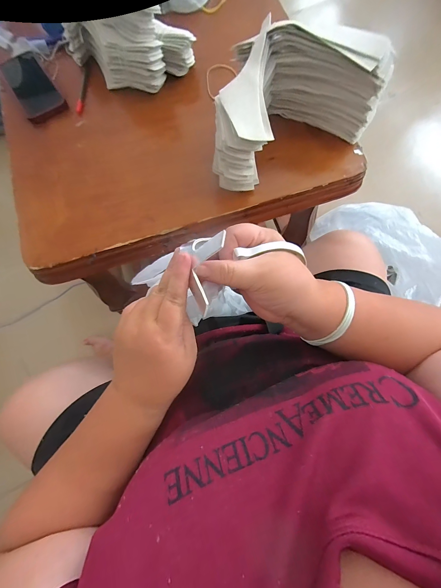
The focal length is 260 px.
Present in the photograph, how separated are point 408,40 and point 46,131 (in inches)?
60.78

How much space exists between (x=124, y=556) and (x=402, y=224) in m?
0.776

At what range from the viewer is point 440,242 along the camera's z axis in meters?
0.581

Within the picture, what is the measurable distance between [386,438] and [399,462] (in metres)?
0.014

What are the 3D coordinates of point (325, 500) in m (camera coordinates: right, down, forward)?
(0.063, 0.123, 0.155)

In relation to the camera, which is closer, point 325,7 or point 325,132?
point 325,132

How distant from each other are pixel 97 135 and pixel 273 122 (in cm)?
33.4

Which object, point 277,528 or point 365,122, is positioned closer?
point 277,528

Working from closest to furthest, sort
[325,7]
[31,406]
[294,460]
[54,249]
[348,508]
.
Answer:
[348,508] < [294,460] < [31,406] < [54,249] < [325,7]

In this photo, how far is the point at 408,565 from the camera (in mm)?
129

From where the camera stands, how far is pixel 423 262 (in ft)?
1.912

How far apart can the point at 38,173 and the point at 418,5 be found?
5.272ft

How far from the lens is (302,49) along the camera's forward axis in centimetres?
39.3

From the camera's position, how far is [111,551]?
0.164 m

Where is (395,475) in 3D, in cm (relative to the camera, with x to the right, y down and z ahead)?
(10.5, 10.9, 15.6)

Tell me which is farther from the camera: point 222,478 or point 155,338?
point 155,338

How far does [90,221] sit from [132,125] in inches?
8.71

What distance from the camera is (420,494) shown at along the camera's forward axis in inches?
5.77

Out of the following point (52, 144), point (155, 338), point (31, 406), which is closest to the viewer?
point (155, 338)

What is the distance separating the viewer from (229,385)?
264 millimetres

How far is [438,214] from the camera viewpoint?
3.065 ft

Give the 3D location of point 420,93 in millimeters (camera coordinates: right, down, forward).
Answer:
(894, -898, 1161)

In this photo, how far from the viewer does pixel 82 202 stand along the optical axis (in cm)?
44.8
